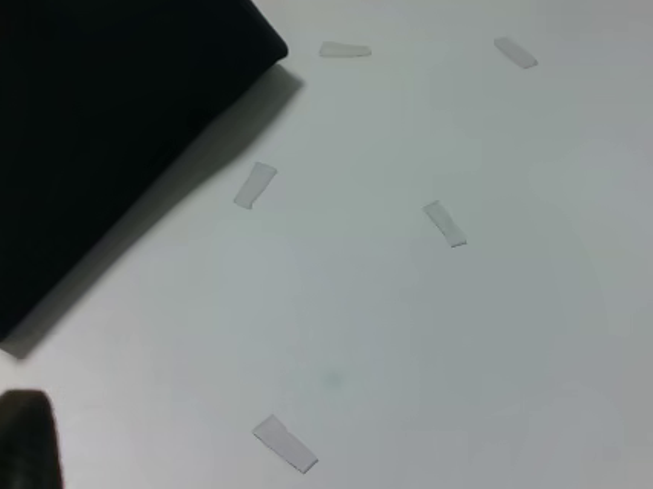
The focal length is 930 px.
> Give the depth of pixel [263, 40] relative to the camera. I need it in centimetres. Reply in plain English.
From the lens, pixel [263, 40] is about 51.8 cm away.
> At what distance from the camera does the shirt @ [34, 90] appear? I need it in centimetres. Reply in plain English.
The camera is separated from the shirt @ [34, 90] by 46.8 cm.
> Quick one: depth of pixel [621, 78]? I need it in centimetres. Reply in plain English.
Relative to the camera, pixel [621, 78] sits at a depth of 54.7 cm.
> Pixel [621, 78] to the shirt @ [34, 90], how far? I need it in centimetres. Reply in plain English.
The direct distance between pixel [621, 78] and the shirt @ [34, 90] works out to 33.0 cm.
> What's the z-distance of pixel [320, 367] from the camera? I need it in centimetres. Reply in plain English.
Seen from the camera, pixel [320, 367] lies at a depth of 42.4 cm.
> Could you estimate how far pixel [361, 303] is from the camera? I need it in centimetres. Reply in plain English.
The estimated depth of pixel [361, 303] from the camera is 44.6 cm.
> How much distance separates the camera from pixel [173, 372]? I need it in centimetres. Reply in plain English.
Pixel [173, 372] has a depth from the camera of 42.2 cm.
